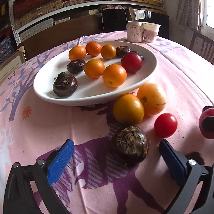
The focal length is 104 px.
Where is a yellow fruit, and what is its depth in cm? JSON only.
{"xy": [151, 98], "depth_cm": 11.6}
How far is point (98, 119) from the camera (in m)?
0.138
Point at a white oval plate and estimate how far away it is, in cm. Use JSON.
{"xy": [144, 80], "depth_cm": 12.4}
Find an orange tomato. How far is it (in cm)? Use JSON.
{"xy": [128, 109], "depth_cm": 11.0}
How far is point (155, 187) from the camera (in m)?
0.083
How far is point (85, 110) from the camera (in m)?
0.148
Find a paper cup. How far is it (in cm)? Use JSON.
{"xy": [151, 32], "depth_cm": 29.8}
